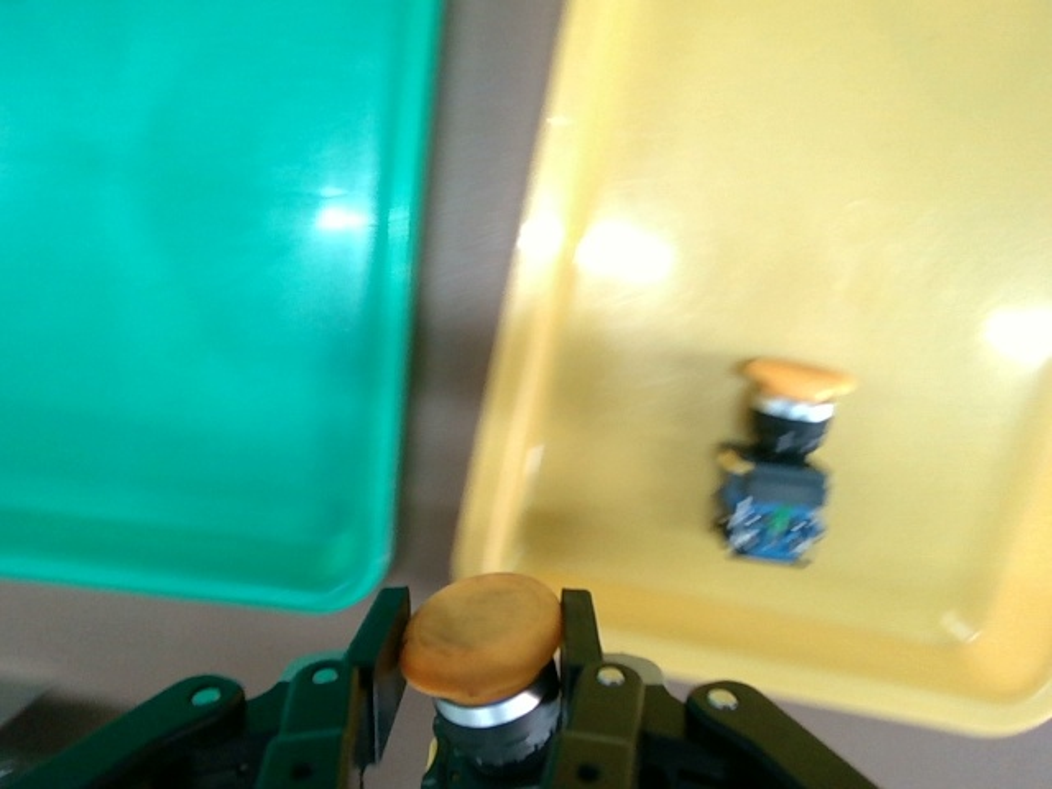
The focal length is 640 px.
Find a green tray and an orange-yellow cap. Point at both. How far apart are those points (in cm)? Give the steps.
Green tray: at (214, 160), depth ≈ 25.2 cm
Orange-yellow cap: at (484, 636), depth ≈ 13.7 cm
Offset across the image ≈ 18.7 cm
Depth offset = 25.2 - 13.7 = 11.5 cm
Distance = √(offset across the image² + depth offset²) = √(18.7² + 11.5²) = 22.0 cm
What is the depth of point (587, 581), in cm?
28.1
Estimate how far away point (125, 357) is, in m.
0.265
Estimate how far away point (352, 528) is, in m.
0.272
